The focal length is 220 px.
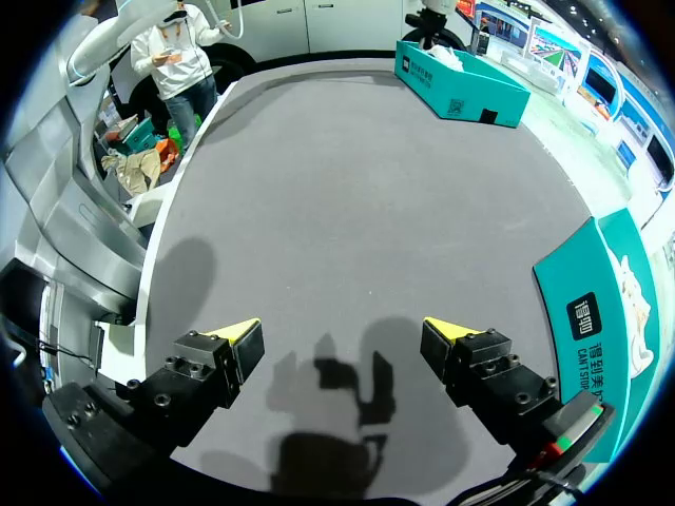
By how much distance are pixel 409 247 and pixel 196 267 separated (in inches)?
12.12

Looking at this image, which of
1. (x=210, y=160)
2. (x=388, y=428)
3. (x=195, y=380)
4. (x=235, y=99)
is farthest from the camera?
(x=235, y=99)

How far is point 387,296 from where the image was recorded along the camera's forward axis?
253 millimetres

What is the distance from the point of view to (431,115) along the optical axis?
1.501ft

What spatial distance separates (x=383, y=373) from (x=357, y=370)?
2.9cm

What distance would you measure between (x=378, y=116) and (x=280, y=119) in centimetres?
23.3

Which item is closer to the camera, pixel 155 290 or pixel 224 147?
pixel 155 290

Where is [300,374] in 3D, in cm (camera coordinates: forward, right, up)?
(21.2, -4.6, -14.5)

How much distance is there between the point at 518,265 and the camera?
0.257 meters

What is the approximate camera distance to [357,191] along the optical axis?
334 millimetres

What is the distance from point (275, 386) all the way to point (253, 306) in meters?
0.102

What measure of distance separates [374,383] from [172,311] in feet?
0.962

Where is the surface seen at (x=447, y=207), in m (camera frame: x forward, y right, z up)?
(0.313, 0.161, 0.054)

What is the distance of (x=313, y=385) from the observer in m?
0.205

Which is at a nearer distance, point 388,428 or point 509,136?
point 388,428

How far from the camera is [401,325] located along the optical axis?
0.235 metres

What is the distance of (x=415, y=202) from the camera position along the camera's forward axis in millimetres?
319

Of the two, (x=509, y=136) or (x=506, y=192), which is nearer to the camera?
(x=506, y=192)

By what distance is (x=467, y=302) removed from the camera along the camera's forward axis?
0.240 m

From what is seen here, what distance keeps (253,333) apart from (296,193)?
10.60 inches

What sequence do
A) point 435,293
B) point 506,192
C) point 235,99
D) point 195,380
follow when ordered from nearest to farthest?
point 195,380, point 435,293, point 506,192, point 235,99

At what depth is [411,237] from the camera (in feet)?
0.952

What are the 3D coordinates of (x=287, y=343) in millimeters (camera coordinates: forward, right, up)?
(230, -62, -114)
